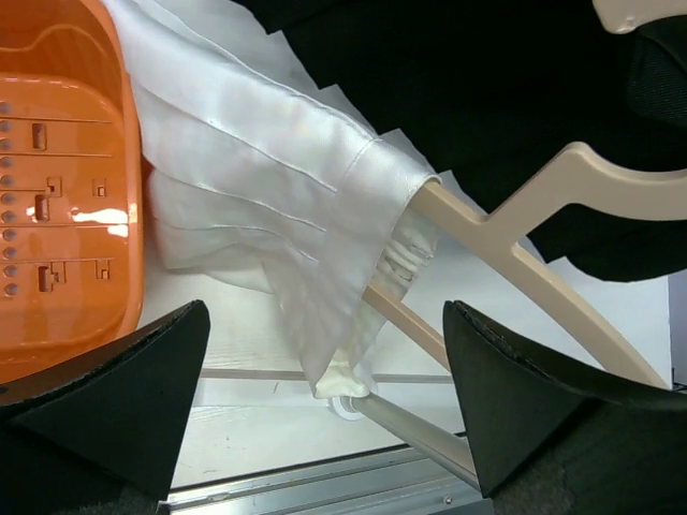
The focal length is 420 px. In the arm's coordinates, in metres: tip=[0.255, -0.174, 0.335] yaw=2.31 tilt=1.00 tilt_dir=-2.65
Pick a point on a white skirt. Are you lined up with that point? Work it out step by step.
White skirt: pixel (268, 182)
Going straight down, the gripper lands at: (229, 295)
Error right in the picture: about -0.008 m (measured parallel to the ground, though from here the point appears right of the landing spot)
Error up in the picture: about 0.063 m
Picture right, in the arm's axes = (cos(yaw), sin(yaw)) = (cos(2.31), sin(2.31)) = (-0.674, 0.739)
Picture up, in the arm's axes = (-sin(yaw), cos(yaw)) = (-0.739, -0.674)
Move = error right * picture right + error up * picture up = -0.008 * (-0.674, 0.739) + 0.063 * (-0.739, -0.674) = (-0.041, -0.048) m
Goal = tip + move = (0.255, -0.174) + (-0.041, -0.048) = (0.214, -0.222) m
Length of the move = sqrt((-0.041)^2 + (-0.048)^2) = 0.063 m
Lined up (within 0.02 m)? 0.063 >= 0.02, so no
